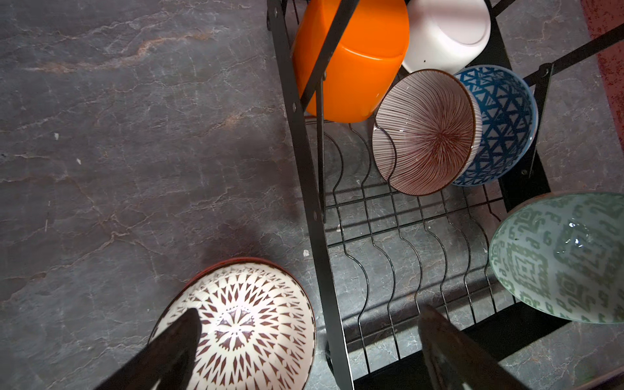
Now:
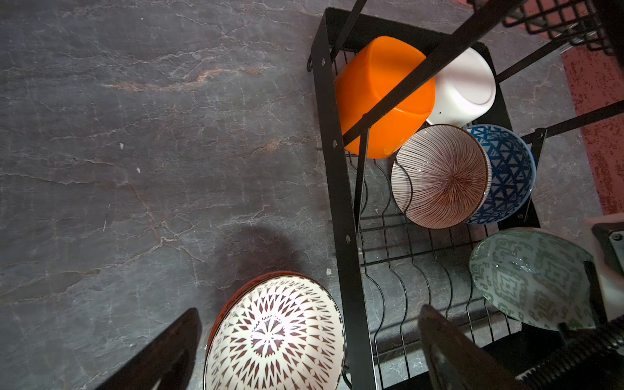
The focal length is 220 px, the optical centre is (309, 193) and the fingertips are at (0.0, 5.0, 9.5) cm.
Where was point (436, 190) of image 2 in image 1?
[424, 152]
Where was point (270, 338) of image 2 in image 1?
[238, 330]
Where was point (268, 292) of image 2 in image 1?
[228, 281]
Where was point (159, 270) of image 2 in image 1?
[113, 267]
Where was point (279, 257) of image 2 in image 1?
[248, 242]
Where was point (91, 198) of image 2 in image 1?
[27, 197]
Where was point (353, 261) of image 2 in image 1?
[321, 241]
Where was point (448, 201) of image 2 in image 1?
[436, 162]
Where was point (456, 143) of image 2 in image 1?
[442, 93]
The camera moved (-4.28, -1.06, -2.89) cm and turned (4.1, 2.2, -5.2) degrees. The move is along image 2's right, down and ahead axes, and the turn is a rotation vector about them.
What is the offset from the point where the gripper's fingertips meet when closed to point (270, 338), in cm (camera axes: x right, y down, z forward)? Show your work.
Match in image 1: (238, 330)
Lens distortion: small
Corrected for the turn = (238, 330) rotated by (-4.1, -2.2, 5.2) degrees = (211, 347)
Disparity in x = 211 − 270 = -59 px
Pixels from centre = 211 − 309 = -98 px
Depth = (focal length × move right − pixels from centre × move ahead) / disparity = (220 × (-4.28) − (-98) × (-2.89)) / (-59) = (-941.6 − 283.22) / (-59) = -1224.82 / (-59) = 20.8 cm
Right of the camera ≈ -3.7 cm
Down from the camera ≈ 12.9 cm
Offset = (right, down, depth) − fingertips = (-3.7, 12.9, 20.8) − (0.0, 5.0, 9.5) = (-3.7, 7.9, 11.3) cm
Between the fingers? no
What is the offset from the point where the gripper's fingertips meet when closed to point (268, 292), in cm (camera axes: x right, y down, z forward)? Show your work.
Match in image 1: (228, 281)
Lens distortion: small
Corrected for the turn = (228, 281) rotated by (-4.1, -2.2, 5.2) degrees = (207, 293)
Disparity in x = 207 − 268 = -61 px
Pixels from centre = 207 − 309 = -102 px
Depth = (focal length × move right − pixels from centre × move ahead) / disparity = (220 × (-4.28) − (-102) × (-2.89)) / (-61) = (-941.6 − 294.78) / (-61) = -1236.38 / (-61) = 20.3 cm
Right of the camera ≈ -3.8 cm
Down from the camera ≈ 8.6 cm
Offset = (right, down, depth) − fingertips = (-3.8, 8.6, 20.3) − (0.0, 5.0, 9.5) = (-3.8, 3.6, 10.8) cm
Between the fingers? no
